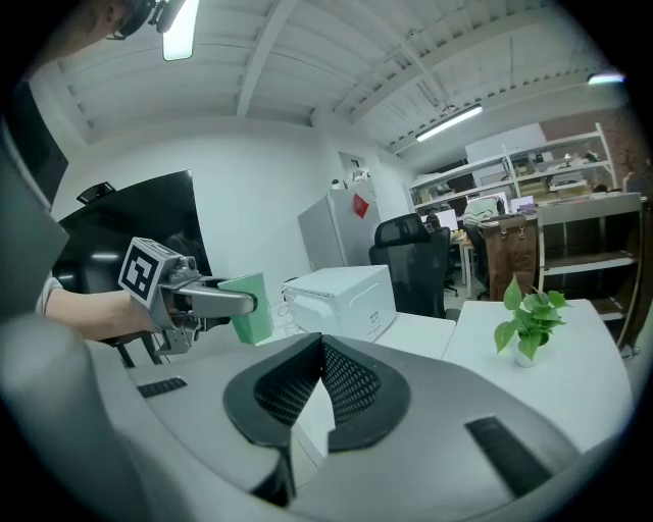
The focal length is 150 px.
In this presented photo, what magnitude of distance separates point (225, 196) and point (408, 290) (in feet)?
5.159

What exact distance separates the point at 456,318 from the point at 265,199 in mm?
1593

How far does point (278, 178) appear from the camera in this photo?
1.393 m

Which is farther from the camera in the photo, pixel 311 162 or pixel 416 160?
pixel 416 160

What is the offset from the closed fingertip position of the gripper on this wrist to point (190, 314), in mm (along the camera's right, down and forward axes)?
(-153, 14, 41)

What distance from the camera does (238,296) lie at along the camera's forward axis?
16.3 centimetres

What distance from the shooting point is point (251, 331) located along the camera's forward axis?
182mm

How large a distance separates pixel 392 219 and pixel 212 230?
1337 millimetres

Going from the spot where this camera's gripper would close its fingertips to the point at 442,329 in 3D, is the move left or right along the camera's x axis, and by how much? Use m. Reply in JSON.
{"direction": "right", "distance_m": 0.458}

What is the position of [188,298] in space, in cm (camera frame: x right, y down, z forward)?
(-16.0, 4.6, 14.8)

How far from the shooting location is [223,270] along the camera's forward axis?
3.615 ft

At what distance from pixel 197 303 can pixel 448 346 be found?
0.651m

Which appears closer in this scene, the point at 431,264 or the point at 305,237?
the point at 431,264

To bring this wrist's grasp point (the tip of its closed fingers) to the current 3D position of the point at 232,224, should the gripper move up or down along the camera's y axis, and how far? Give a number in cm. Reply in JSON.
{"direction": "up", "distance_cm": 34.3}

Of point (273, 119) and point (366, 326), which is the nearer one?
point (366, 326)

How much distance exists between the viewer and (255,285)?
193 mm

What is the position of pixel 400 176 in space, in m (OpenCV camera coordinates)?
(1.686, -1.777, 2.851)

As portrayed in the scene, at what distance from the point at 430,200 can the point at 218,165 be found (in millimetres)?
3365

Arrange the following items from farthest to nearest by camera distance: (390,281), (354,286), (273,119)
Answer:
(273,119), (390,281), (354,286)

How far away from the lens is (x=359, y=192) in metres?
1.157

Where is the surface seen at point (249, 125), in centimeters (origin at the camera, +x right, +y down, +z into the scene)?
(-76.1, -141.4, 122.6)

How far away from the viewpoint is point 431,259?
2.544ft

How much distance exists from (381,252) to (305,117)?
6.700 ft

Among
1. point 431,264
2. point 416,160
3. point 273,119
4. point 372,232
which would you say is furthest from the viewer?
point 416,160

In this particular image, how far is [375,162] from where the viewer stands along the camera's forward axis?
1.963 m

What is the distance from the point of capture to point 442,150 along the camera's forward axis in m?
2.318

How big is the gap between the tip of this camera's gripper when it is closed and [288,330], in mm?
785
